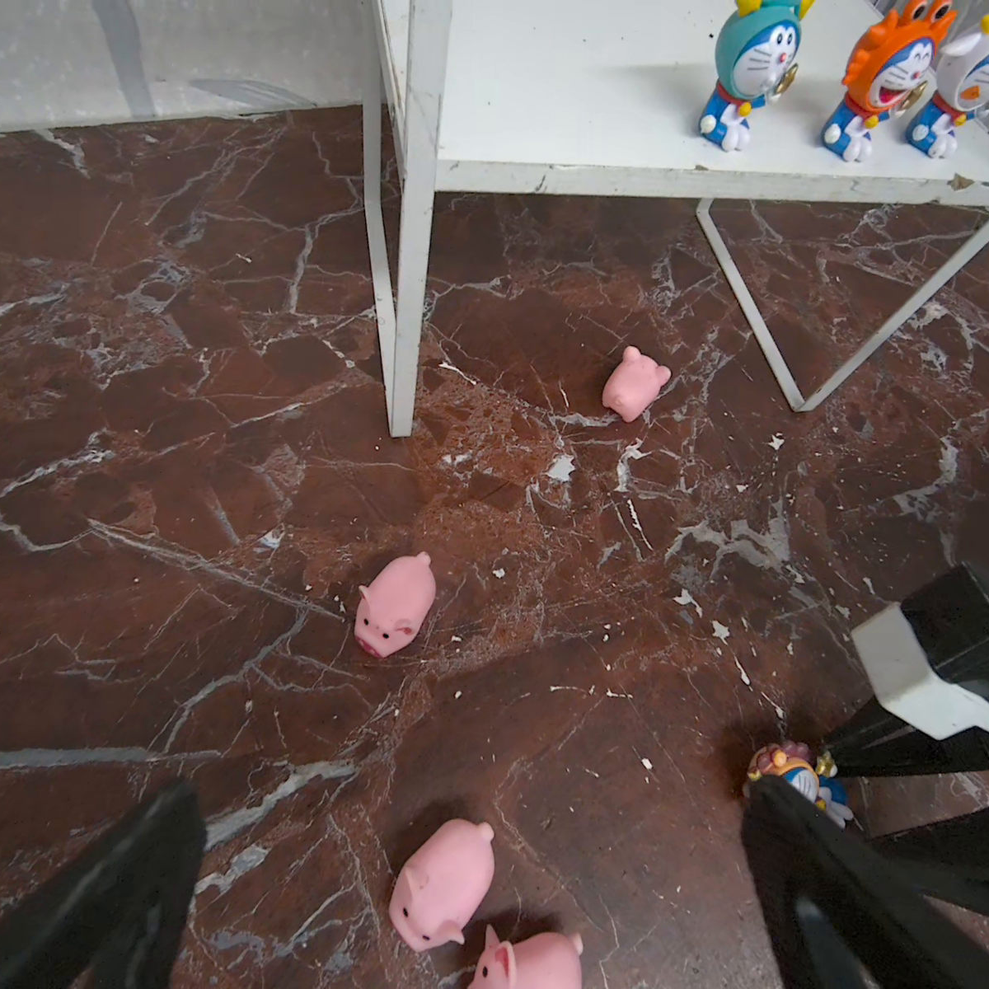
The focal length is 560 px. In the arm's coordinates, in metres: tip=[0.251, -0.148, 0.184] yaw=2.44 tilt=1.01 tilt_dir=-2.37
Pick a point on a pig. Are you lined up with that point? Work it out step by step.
Pig: pixel (446, 877)
Going straight down, the gripper lands at: (407, 834)
Gap right in the image: about 0.014 m
Gap up in the image: about -0.014 m
Image right, in the arm's axes = (cos(yaw), sin(yaw)) = (cos(2.44), sin(2.44)) = (-0.764, 0.645)
Image up, in the arm's axes = (-sin(yaw), cos(yaw)) = (-0.645, -0.764)
Move = gap right * image right + gap up * image up = 0.014 * (-0.764, 0.645) + (-0.014) * (-0.645, -0.764) = (-0.002, 0.020) m
Goal = tip + move = (0.251, -0.148) + (-0.002, 0.020) = (0.249, -0.128) m
Length of the move = sqrt((-0.002)^2 + 0.020^2) = 0.02010 m
Lined up (within 0.02 m)? 0.02010 >= 0.02, so no
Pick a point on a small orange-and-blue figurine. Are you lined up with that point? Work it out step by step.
Small orange-and-blue figurine: pixel (891, 59)
Going straight down, the gripper lands at: (407, 834)
Gap right in the image: about 0.159 m
Gap up in the image: about 0.234 m
Image right, in the arm's axes = (cos(yaw), sin(yaw)) = (cos(2.44), sin(2.44)) = (-0.764, 0.645)
Image up, in the arm's axes = (-sin(yaw), cos(yaw)) = (-0.645, -0.764)
Move = gap right * image right + gap up * image up = 0.159 * (-0.764, 0.645) + 0.234 * (-0.645, -0.764) = (-0.272, -0.076) m
Goal = tip + move = (0.251, -0.148) + (-0.272, -0.076) = (-0.021, -0.224) m
Length of the move = sqrt((-0.272)^2 + (-0.076)^2) = 0.282 m
Lined up (within 0.02 m)? 0.282 >= 0.02, so no
